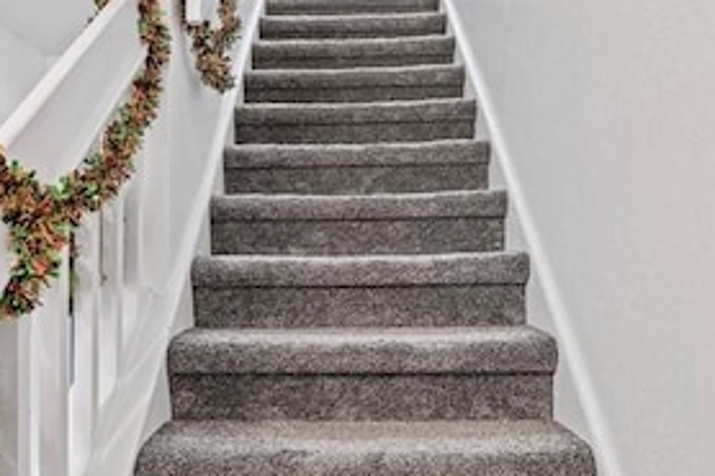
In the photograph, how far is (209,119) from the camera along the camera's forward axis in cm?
219

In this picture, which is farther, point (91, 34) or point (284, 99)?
point (284, 99)

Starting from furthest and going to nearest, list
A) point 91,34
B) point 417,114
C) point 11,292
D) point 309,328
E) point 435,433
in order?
point 417,114, point 309,328, point 435,433, point 91,34, point 11,292

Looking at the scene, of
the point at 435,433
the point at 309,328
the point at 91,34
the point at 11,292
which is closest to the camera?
the point at 11,292

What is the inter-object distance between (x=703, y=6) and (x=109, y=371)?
108 centimetres

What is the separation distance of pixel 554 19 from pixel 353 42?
146 centimetres

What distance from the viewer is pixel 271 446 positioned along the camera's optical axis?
1.35 metres

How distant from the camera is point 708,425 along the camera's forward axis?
3.18ft

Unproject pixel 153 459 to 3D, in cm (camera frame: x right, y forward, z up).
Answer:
(-37, 131, -40)

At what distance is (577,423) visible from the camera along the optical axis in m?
1.44

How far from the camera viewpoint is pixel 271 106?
2.63m

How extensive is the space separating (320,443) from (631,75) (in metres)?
0.82

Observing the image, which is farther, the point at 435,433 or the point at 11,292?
the point at 435,433

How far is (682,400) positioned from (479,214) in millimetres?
1113

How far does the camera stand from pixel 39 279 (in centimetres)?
89

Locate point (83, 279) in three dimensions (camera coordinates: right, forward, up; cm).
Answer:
(-46, 123, -7)

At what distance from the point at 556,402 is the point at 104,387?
903 mm

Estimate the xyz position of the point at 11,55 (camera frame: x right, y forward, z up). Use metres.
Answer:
(-1.48, 3.17, 0.77)

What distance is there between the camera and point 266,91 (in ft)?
9.15

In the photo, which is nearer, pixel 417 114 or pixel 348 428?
pixel 348 428

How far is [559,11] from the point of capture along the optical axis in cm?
169

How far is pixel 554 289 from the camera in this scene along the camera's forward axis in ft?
5.50

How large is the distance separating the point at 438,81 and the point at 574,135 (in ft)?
4.31
